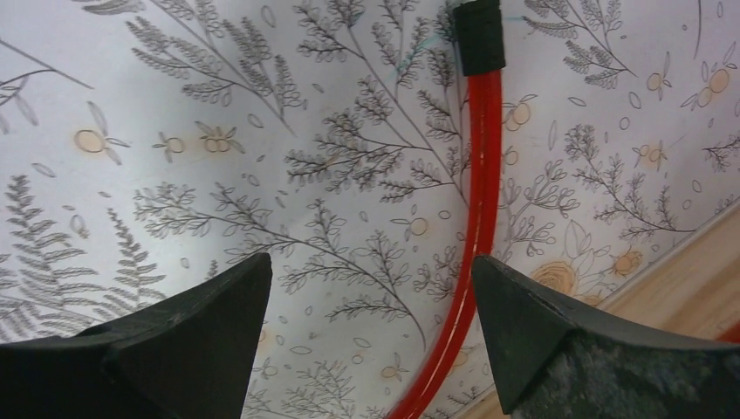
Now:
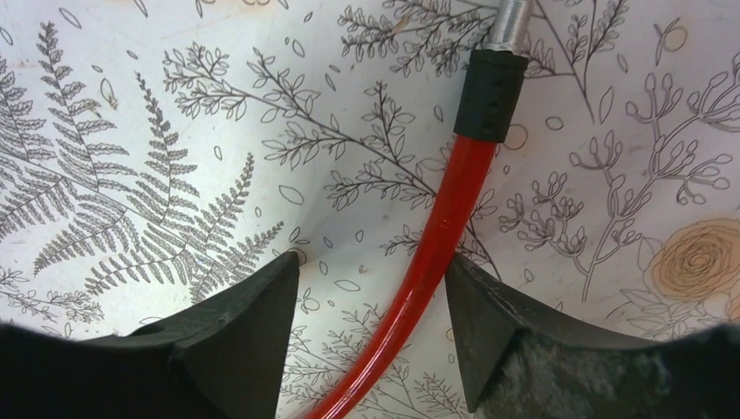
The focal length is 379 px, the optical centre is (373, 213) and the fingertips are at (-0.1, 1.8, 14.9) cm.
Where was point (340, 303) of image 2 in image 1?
[295, 365]
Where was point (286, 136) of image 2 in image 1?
[245, 244]
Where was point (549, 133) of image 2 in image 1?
[441, 222]
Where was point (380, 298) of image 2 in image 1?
[327, 355]
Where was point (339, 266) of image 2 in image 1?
[293, 336]
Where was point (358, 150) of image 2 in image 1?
[304, 248]
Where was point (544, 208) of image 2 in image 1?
[444, 271]
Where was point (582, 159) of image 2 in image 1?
[465, 235]
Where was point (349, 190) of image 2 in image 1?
[298, 278]
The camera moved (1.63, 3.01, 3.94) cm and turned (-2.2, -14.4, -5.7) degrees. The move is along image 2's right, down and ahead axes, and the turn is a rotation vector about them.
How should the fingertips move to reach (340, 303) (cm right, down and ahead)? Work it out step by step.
Same point in image 1: (295, 365)
Lens distortion: small
Corrected for the turn = (295, 365) rotated by (2.2, 14.4, 5.7) degrees = (378, 341)
Parallax in x = 378 - 340 = 38 px
Pixels from centre = 378 - 373 = 5 px
Depth = (focal length · move right - pixels from centre · move ahead) / parallax = (379 · 1.63 - 5 · 3.94) / 38 = (617.77 - 19.7) / 38 = 598.07 / 38 = 15.7 cm
Right of the camera = (x - centre x) · depth / focal length = (340 - 373) · 15.7 / 379 = -1.4 cm
Down from the camera = (y - centre y) · depth / focal length = (303 - 213) · 15.7 / 379 = 3.7 cm
From the fingertips = (right, down, depth) - fingertips = (-1.4, 3.7, 15.7) - (-0.1, 1.8, 14.9) = (-1.3, 1.9, 0.8) cm
If I closed now, would that point be between the fingertips? maybe
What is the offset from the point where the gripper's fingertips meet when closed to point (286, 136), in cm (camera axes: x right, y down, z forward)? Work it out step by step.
Same point in image 1: (245, 244)
Lens distortion: small
Corrected for the turn = (245, 244) rotated by (2.2, 14.4, 5.7) degrees = (343, 221)
Parallax in y = 221 - 136 = 85 px
Pixels from centre = 221 - 213 = 8 px
Depth = (focal length · move down - pixels from centre · move ahead) / parallax = (379 · 3.01 - 8 · 3.94) / 85 = (1140.79 - 31.52) / 85 = 1109.27 / 85 = 13.1 cm
Right of the camera = (x - centre x) · depth / focal length = (286 - 373) · 13.1 / 379 = -3.0 cm
Down from the camera = (y - centre y) · depth / focal length = (136 - 213) · 13.1 / 379 = -2.7 cm
From the fingertips = (right, down, depth) - fingertips = (-3.0, -2.7, 13.1) - (-0.1, 1.8, 14.9) = (-2.9, -4.5, -1.8) cm
If I closed now, would that point be between the fingertips? no
